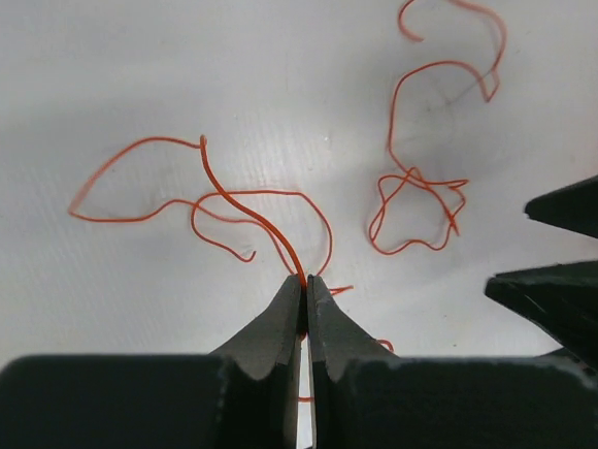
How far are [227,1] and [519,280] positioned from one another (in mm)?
228

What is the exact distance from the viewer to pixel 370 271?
0.299 metres

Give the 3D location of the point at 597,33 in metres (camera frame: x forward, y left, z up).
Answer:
(0.319, -0.238, 0.152)

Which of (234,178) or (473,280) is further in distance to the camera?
(473,280)

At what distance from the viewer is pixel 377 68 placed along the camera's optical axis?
0.279m

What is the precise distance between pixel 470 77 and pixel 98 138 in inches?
10.16

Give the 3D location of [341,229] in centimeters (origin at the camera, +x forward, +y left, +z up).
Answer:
(28.9, -3.1, -0.4)

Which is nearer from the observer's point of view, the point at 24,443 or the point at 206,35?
the point at 24,443

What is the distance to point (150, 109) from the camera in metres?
0.248

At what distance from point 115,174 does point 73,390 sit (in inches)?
9.44

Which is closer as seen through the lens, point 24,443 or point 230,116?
point 24,443

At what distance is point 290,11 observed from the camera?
0.260m

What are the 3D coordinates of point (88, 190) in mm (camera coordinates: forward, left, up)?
(246, 127, 20)

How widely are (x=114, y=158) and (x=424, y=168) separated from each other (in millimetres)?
210

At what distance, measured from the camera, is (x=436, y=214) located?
306 mm

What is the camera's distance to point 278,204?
275 mm

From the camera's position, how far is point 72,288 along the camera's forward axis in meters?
0.251

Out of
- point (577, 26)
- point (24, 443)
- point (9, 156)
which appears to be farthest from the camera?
point (577, 26)

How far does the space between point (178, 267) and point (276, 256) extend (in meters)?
0.065

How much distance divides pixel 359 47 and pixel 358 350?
0.244m

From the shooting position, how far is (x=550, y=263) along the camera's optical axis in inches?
13.37

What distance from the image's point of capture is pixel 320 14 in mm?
265

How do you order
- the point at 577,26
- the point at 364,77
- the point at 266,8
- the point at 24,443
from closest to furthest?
the point at 24,443 → the point at 266,8 → the point at 364,77 → the point at 577,26
